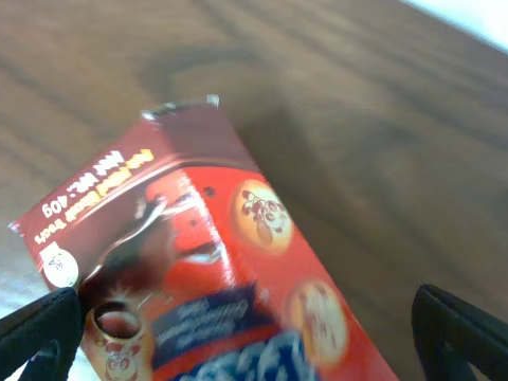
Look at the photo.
Input: Horizontal and vertical move so the jaws point at the box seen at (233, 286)? In inches, please.
Output: left 0.1 in, up 0.6 in
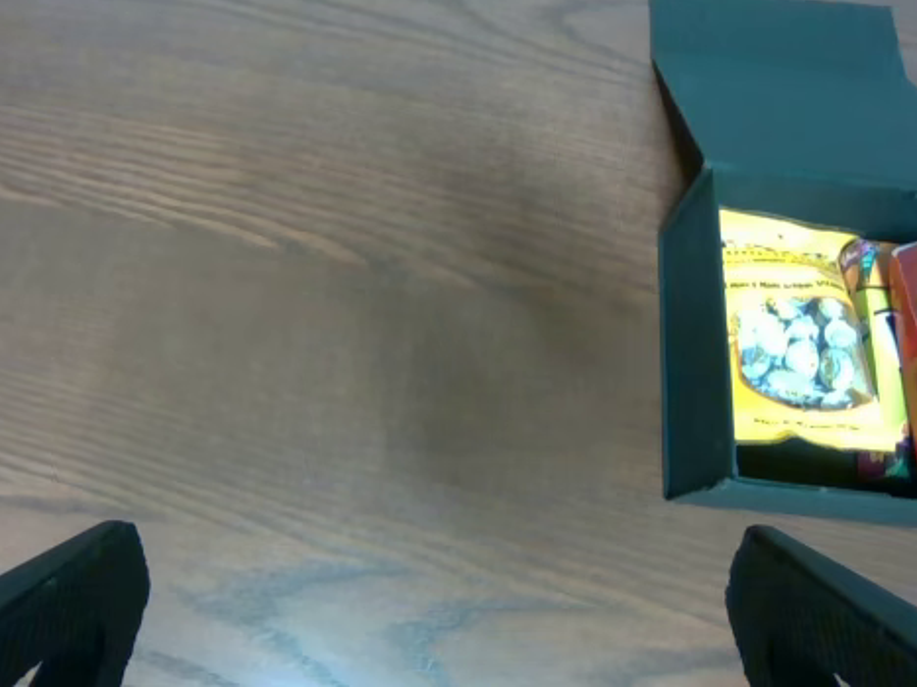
Input: Horizontal and vertical move so the jaws point at the box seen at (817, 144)?
A: left 9.5 in, up 0.2 in
B: right 9.5 in, up 0.2 in
Output: B
